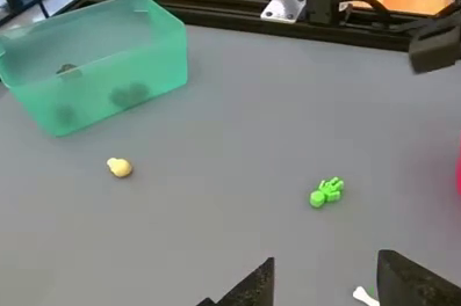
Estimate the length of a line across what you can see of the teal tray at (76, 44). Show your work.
Physical size ≈ 17.8 cm
Edge pixels: (11, 91), (185, 33)
Size in pixels = √((185 - 11)² + (91 - 33)²) = 183 px
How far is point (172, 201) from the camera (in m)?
0.336
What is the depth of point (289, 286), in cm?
28.1
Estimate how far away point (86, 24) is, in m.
0.449
